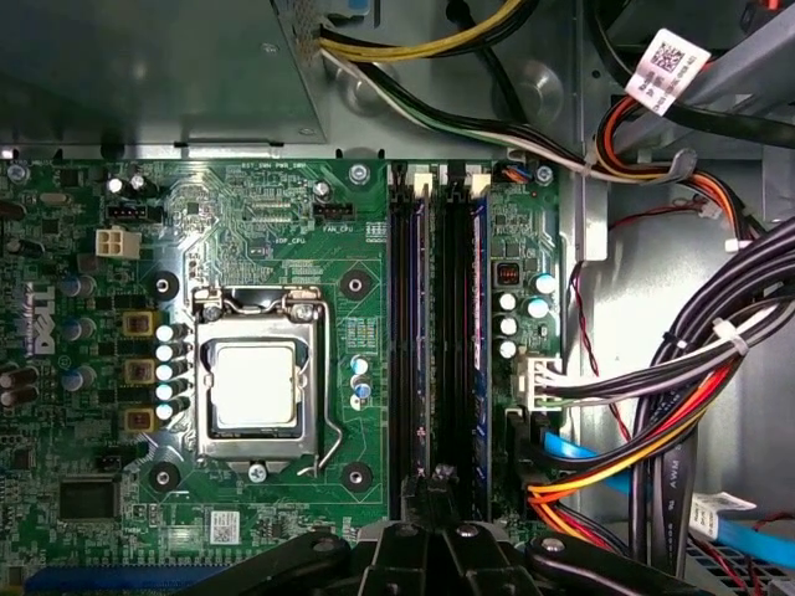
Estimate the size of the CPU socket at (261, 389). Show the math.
Physical size ~ 6.7 cm
Edge pixels: (261, 287), (261, 461)
Apparent size = 461 - 287 = 174 px
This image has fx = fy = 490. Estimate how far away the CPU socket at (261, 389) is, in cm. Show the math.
Depth = focal length * physical size / apparent size = 490 * 6.7 / 174 = 18.9 cm
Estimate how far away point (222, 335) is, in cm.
18.7
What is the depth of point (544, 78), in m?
0.205
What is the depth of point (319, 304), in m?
0.191
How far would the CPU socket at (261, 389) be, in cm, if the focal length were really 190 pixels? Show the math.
Depth = focal length * physical size / apparent size = 190 * 6.7 / 174 = 7.3 cm
